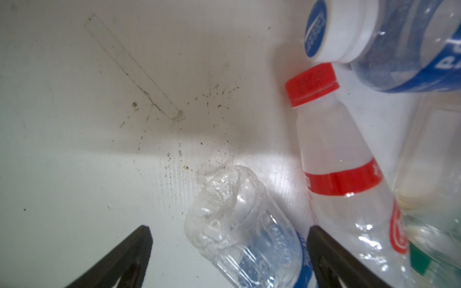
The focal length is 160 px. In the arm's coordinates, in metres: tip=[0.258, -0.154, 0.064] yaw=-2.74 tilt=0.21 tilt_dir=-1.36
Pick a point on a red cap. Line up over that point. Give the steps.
Red cap: at (314, 83)
Spot straight below the gripper: (227, 187)
Offset right in the picture ≈ 0.051 m
Offset up in the picture ≈ 0.081 m
Picture right, in the arm's axes = (cos(yaw), sin(yaw)) = (cos(-2.74), sin(-2.74)) = (-0.920, -0.391)
Picture up, in the arm's axes = (-sin(yaw), cos(yaw)) = (0.391, -0.920)
Move = offset right × picture right + offset up × picture up = 0.051 × (-0.920, -0.391) + 0.081 × (0.391, -0.920) = (-0.015, -0.094) m
New position = tip + move = (0.258, -0.154) + (-0.015, -0.094) = (0.243, -0.248) m
Distance to move = √((-0.015)² + (-0.094)²) = 0.095 m
Already lined up (within 0.02 m)? 0.095 ≥ 0.02, so no
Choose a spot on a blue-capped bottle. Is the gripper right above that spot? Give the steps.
Blue-capped bottle: at (397, 39)
Spot straight below the gripper: (227, 187)
Offset right in the picture ≈ 0.076 m
Offset up in the picture ≈ 0.097 m
Picture right, in the arm's axes = (cos(yaw), sin(yaw)) = (cos(-2.74), sin(-2.74)) = (-0.920, -0.391)
Picture up, in the arm's axes = (-sin(yaw), cos(yaw)) = (0.391, -0.920)
Move = offset right × picture right + offset up × picture up = 0.076 × (-0.920, -0.391) + 0.097 × (0.391, -0.920) = (-0.032, -0.119) m
New position = tip + move = (0.258, -0.154) + (-0.032, -0.119) = (0.226, -0.273) m
Distance to move = √((-0.032)² + (-0.119)²) = 0.123 m
Lined up (within 0.02 m)? 0.123 ≥ 0.02, so no
